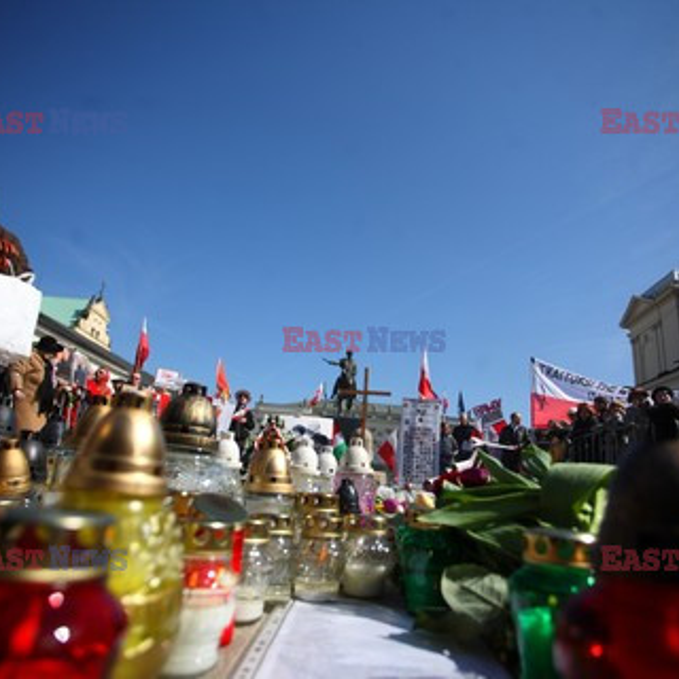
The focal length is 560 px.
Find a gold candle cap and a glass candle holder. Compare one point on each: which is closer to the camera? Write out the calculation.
Gold candle cap: pixel (41, 546), depth: about 26.4 cm
Glass candle holder: pixel (253, 571), depth: about 59.4 cm
Comparison: 26.4 < 59.4
Answer: gold candle cap
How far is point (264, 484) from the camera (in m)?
0.698
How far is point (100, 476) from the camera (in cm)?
32.9
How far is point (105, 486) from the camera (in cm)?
32.7
